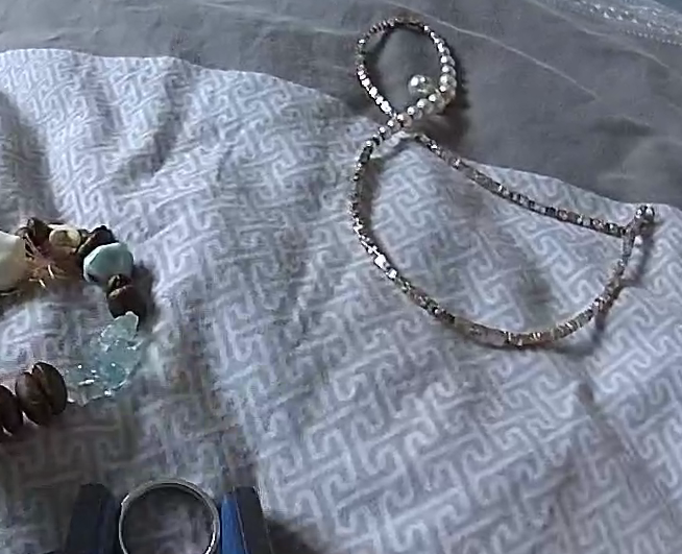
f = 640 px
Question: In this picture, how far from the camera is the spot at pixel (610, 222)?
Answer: 17.3 centimetres

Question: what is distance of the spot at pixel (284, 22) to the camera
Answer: 22.9 centimetres

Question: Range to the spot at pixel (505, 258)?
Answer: 16.0 centimetres

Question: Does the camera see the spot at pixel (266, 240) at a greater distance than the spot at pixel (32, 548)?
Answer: yes

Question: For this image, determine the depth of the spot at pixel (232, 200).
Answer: 16.1 centimetres

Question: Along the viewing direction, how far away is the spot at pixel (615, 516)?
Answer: 11.5 centimetres

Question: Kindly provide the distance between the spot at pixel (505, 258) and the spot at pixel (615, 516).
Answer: 6.9 centimetres

